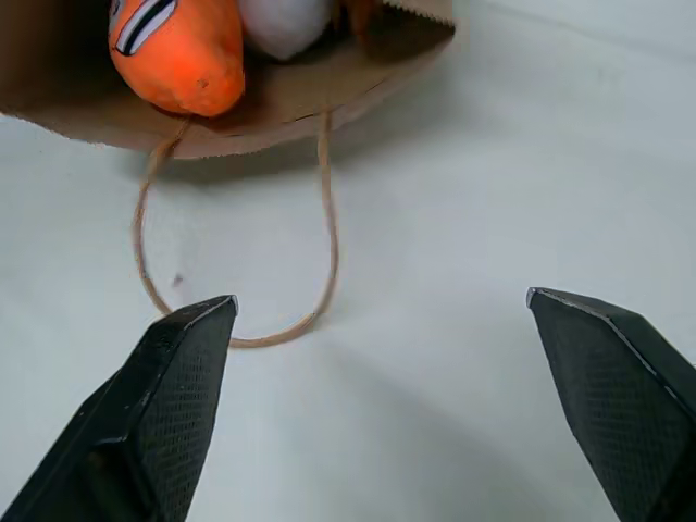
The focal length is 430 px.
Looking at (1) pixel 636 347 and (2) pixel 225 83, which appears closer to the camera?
(1) pixel 636 347

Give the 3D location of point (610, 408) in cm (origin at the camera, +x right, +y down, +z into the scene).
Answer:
(4.6, 2.5, 7.2)

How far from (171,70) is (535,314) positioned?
16.5 cm

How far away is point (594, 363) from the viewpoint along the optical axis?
76mm

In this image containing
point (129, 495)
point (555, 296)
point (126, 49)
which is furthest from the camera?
point (126, 49)

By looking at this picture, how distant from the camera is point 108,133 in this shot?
196 mm

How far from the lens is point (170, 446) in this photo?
66mm

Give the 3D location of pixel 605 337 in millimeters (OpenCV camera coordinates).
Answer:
(45, 13, 72)

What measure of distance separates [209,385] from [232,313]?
0.021 meters

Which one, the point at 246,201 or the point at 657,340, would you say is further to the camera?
the point at 246,201

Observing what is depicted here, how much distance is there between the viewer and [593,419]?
3.01 inches

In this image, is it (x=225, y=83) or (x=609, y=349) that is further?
(x=225, y=83)

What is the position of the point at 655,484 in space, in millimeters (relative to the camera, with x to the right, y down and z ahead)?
(46, 33, 62)

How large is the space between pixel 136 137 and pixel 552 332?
0.189 m

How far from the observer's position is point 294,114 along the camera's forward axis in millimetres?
196

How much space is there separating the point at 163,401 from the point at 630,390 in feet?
0.237

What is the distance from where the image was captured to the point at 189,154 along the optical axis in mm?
194

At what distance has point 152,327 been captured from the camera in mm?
75

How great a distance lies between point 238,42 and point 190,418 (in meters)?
0.173

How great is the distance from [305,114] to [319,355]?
0.106m

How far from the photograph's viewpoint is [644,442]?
0.064m

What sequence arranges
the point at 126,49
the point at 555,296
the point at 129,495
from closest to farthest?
the point at 129,495, the point at 555,296, the point at 126,49

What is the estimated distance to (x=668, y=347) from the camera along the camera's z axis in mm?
66
